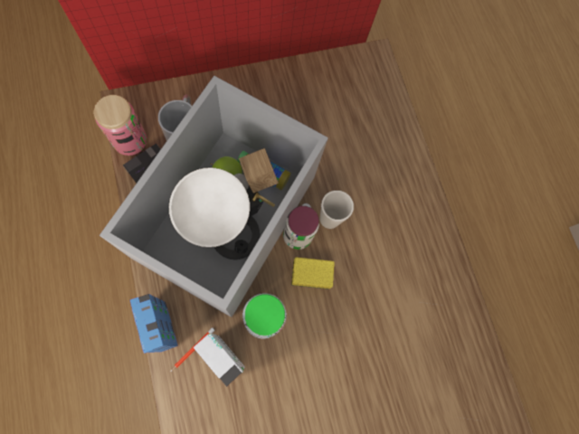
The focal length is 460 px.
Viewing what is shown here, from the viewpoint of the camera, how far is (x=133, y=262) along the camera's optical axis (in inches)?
40.07

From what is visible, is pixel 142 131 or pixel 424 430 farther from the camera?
pixel 142 131

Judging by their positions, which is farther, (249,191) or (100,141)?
(100,141)

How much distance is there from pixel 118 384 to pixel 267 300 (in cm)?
94.3

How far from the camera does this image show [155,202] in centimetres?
94.0

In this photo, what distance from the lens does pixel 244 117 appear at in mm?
976

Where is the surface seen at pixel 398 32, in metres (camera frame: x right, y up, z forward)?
(0.481, 0.816, 2.016)

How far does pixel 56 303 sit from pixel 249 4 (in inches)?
46.83

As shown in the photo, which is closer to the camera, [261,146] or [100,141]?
[261,146]

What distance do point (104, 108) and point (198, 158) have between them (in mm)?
221

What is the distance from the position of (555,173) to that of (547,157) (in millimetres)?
71

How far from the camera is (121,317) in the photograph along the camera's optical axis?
1.602 metres

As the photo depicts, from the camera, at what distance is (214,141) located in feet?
3.580

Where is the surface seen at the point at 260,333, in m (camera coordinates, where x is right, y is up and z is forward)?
(-0.055, -0.219, 0.862)

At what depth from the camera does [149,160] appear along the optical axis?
1.055m

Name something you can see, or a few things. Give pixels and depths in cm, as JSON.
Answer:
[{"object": "bowl", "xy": [209, 207], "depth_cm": 91.9}, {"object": "sponge", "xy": [312, 273], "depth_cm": 100.2}, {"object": "jar", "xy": [264, 316], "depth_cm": 87.1}, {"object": "box", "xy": [220, 358], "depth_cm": 79.1}]

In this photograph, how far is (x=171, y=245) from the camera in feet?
3.385

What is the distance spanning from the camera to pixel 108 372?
1550 millimetres
